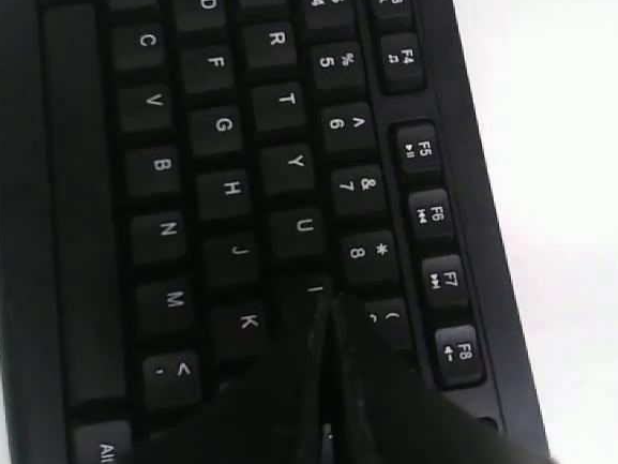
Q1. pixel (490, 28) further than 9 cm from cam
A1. yes

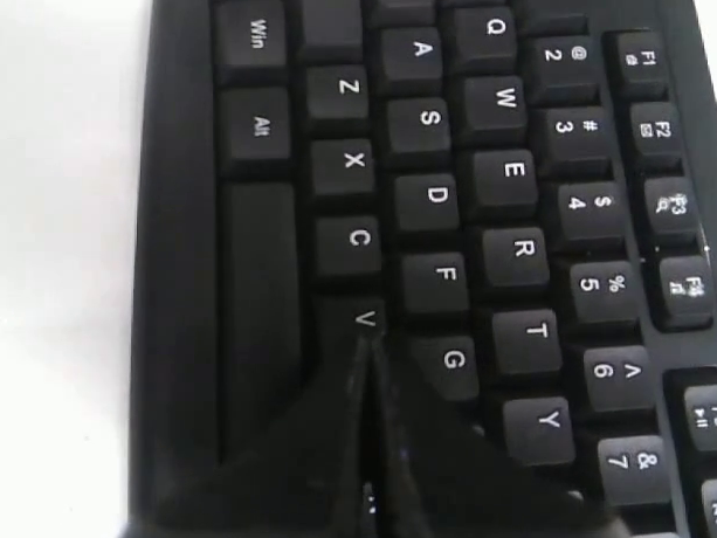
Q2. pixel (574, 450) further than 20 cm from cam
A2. no

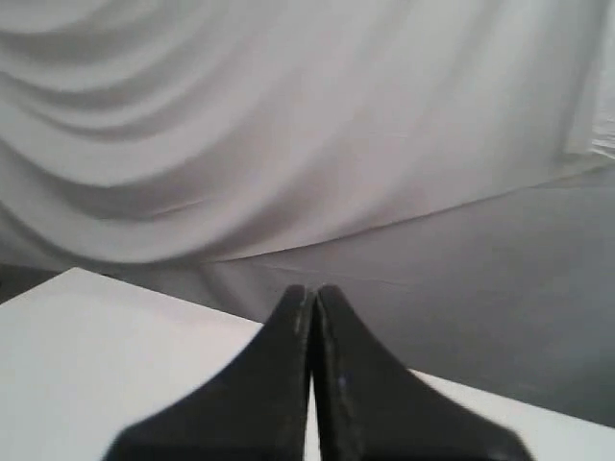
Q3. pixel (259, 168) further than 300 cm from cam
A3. no

